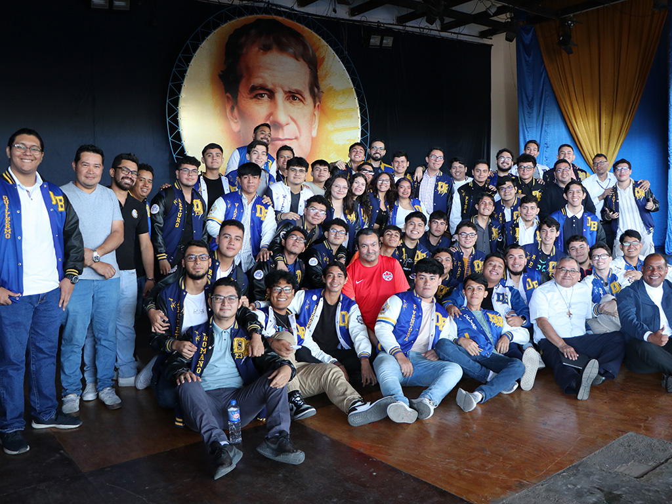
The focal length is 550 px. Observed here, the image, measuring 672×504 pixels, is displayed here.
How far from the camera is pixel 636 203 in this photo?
6.36 meters

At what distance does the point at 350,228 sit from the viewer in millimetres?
5031

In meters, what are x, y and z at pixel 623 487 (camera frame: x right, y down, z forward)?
(1.27, 1.04, 2.44)

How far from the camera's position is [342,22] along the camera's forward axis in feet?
28.5

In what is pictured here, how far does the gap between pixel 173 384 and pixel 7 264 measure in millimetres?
1081

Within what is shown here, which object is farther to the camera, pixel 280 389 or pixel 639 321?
pixel 639 321

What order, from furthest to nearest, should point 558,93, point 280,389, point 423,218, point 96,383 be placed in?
point 558,93 → point 423,218 → point 96,383 → point 280,389

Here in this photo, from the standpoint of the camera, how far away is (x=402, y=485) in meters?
2.49

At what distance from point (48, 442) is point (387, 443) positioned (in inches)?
71.6

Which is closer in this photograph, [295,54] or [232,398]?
[232,398]

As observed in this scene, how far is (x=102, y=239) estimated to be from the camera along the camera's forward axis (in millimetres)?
3469

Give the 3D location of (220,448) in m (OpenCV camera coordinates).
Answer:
(-0.54, 0.93, 2.60)

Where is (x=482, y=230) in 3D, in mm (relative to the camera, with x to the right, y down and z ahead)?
(1407, -205, 5285)

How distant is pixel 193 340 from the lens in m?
3.20

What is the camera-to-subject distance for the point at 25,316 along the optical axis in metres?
2.89

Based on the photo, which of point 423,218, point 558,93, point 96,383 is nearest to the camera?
point 96,383

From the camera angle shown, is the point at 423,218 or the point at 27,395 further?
the point at 423,218

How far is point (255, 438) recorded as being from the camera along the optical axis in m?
3.04

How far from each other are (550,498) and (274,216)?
2977mm

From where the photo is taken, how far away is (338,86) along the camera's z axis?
8453mm

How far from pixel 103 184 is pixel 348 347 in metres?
4.39

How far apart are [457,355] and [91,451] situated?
2.31 m

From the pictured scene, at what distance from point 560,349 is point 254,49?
19.0 feet
